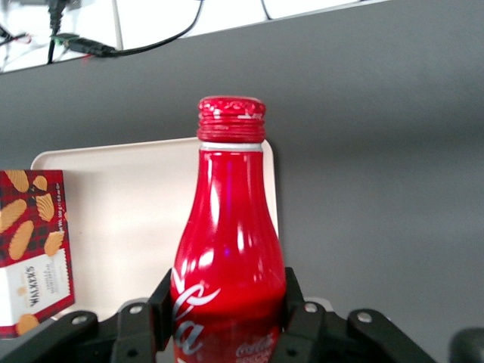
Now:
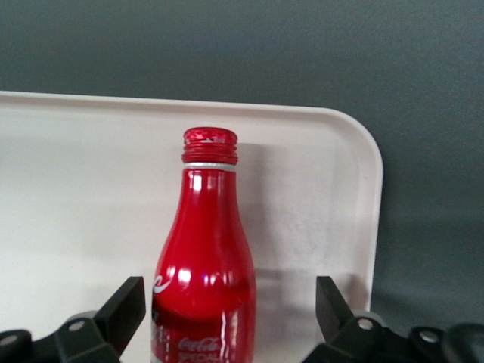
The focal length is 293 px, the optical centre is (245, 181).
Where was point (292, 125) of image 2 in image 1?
hidden
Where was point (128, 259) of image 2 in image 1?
[173, 211]
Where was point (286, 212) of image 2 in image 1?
hidden
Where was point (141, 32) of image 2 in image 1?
[158, 107]
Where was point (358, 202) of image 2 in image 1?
[265, 168]
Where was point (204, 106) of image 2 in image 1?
[194, 138]
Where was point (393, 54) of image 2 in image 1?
[271, 103]
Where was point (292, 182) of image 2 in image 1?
hidden
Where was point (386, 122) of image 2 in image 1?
[272, 132]
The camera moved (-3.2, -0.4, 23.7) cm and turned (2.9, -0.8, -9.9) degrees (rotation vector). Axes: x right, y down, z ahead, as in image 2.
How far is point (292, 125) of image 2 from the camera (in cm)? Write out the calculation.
Same point in image 1: hidden, so can't triangulate
Estimated depth ≈ 18.1 cm
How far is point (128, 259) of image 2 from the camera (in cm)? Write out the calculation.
Same point in image 1: (173, 211)
Lens distortion: small
Without the rotation = (173, 211) rotated by (-2.9, 0.8, 9.9) degrees = (172, 213)
Shift in y = 213 − 259 = -46 px
Pixels from centre = 213 − 181 = 32 px
Depth = (focal length × move down − pixels from centre × move ahead) / shift = (293 × (-0.4) − 32 × 23.7) / (-46) = (-117.2 − 758.4) / (-46) = -875.6 / (-46) = 19.0 cm
